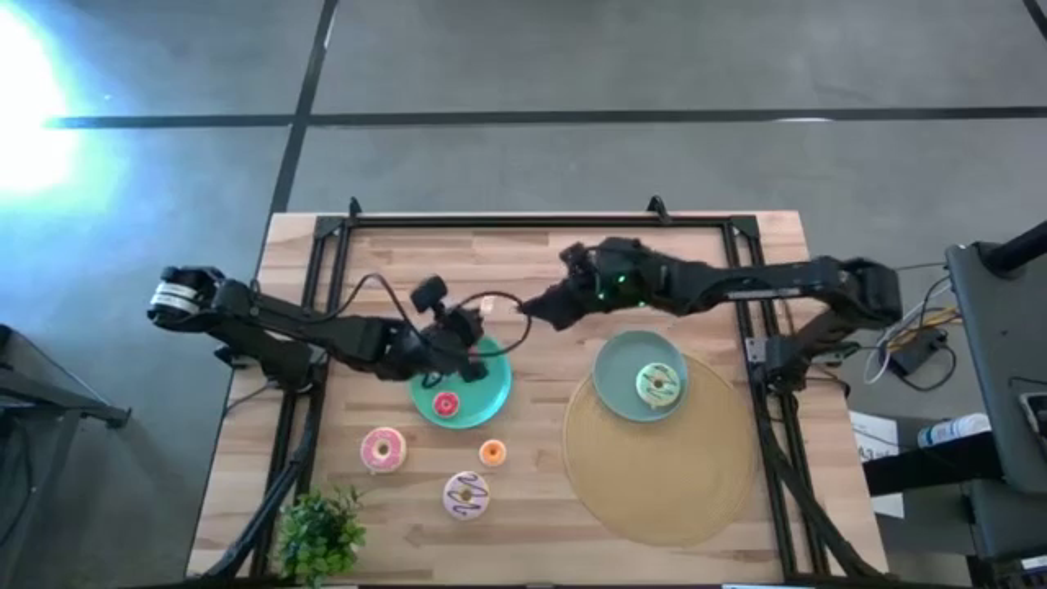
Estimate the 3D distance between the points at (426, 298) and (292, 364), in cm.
26.4
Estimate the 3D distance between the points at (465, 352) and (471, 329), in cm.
9.2
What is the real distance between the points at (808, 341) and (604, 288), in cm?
34.1
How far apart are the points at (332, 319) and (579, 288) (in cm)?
36.2
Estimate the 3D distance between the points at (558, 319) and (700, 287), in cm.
20.4
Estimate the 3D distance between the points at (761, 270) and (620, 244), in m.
0.19
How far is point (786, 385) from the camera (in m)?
0.91
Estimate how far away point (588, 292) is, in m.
0.79
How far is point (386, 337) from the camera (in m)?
0.76
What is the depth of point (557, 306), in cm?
73.9
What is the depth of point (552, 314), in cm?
74.3
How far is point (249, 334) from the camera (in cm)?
81.3
